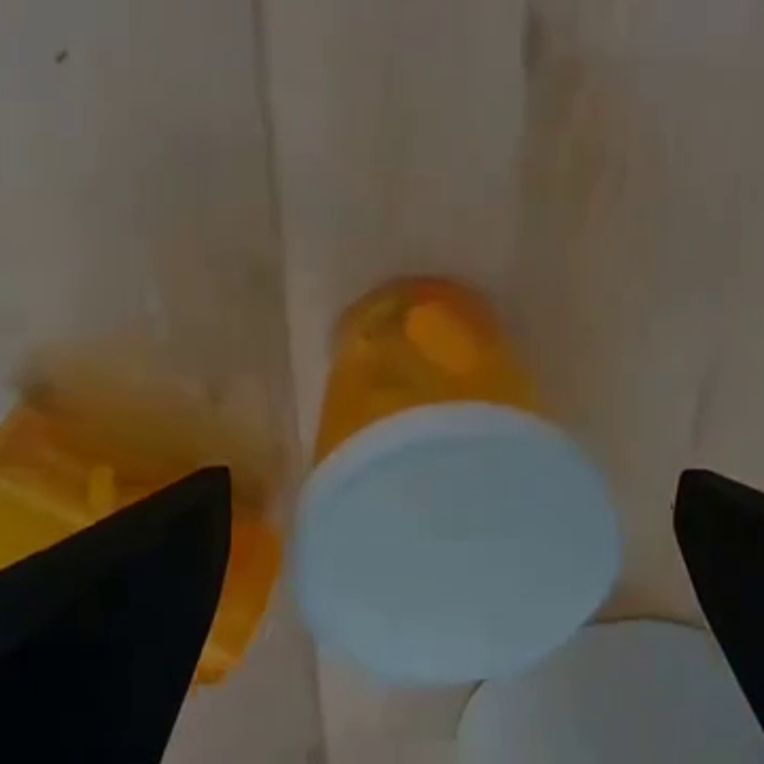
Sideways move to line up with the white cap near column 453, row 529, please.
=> 0.4 cm left
